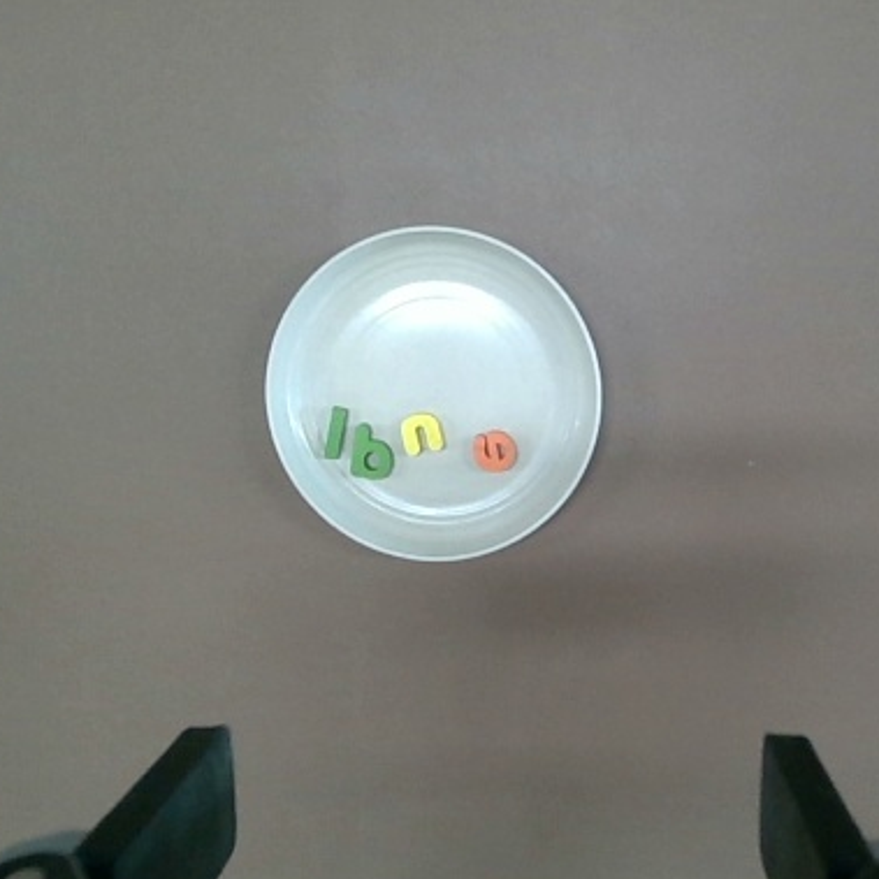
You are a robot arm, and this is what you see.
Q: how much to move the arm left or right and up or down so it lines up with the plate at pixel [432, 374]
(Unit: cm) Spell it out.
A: left seven centimetres, up five centimetres
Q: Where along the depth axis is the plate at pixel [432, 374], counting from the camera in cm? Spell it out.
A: fifty-five centimetres
